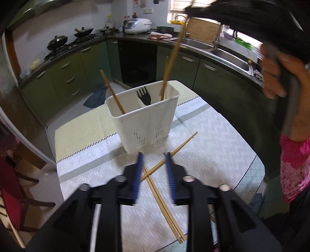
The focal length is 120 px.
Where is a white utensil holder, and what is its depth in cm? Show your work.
Location: (143, 120)
Edges: (115, 128), (177, 101)
Apparent span = √((177 - 115)² + (128 - 101)²) = 68 px
True span ≈ 13.4 cm
Distance from the camera = focal length × true span / apparent span = 120 × 13.4 / 68 = 23.6 cm
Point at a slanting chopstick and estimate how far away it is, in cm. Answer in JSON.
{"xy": [112, 91], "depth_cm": 20.1}
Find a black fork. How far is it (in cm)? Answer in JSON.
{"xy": [144, 96], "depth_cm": 25.9}
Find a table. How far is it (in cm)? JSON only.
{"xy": [222, 139], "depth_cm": 35.0}
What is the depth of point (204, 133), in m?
0.36
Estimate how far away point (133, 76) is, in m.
1.36
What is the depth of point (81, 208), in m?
0.05
